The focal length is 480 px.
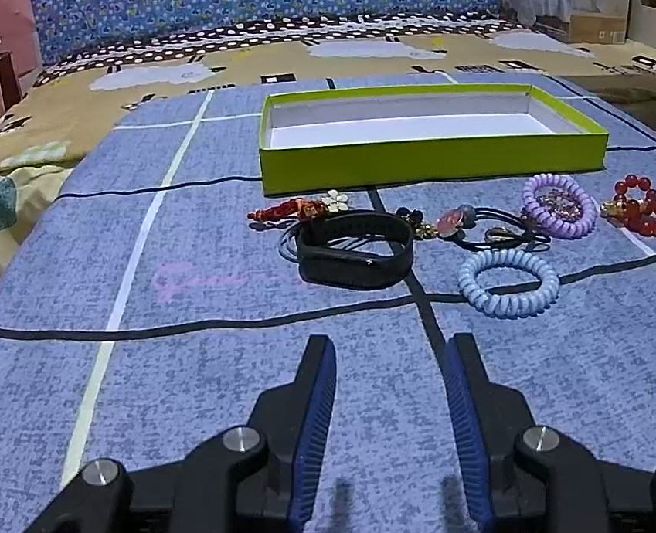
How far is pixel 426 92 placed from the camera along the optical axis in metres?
0.449

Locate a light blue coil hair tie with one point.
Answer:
(508,283)

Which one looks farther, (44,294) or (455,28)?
(455,28)

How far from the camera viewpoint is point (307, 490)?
0.079 metres

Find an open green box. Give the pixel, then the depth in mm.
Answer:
(434, 157), 327 mm

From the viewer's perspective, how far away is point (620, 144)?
15.28 inches

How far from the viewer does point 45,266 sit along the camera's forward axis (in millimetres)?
270

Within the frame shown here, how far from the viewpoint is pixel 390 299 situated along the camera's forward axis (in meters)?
0.232

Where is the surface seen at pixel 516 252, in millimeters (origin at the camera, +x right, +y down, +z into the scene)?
(104, -7, 249)

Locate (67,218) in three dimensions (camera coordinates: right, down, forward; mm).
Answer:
(-197, -32, 318)

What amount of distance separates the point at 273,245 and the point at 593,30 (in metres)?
1.479

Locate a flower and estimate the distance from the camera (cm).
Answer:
(336,200), 29.2 cm

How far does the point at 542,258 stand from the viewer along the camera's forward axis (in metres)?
0.254

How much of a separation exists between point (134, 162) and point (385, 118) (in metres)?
0.247

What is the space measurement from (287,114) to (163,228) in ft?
0.659

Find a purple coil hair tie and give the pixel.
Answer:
(558, 207)

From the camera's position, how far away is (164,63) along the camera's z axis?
1.111m

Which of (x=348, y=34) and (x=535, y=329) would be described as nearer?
(x=535, y=329)

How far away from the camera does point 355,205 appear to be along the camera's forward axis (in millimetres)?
319

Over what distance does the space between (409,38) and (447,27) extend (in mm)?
230

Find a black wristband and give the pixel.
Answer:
(355, 247)

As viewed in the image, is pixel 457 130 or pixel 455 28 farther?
pixel 455 28

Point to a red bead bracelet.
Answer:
[641, 203]
